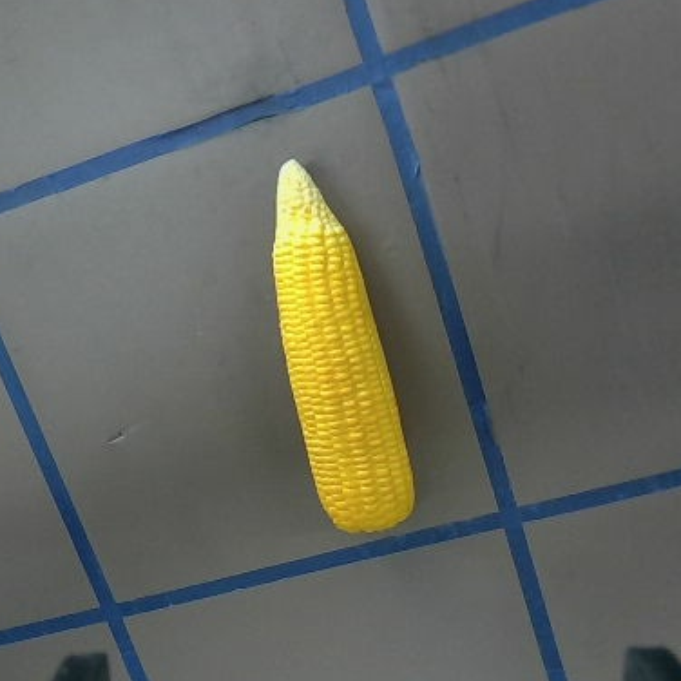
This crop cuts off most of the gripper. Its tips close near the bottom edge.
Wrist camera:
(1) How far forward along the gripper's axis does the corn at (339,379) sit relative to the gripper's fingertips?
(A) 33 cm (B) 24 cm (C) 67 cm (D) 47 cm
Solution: B
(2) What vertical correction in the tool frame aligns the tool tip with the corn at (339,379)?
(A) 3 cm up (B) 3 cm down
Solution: A
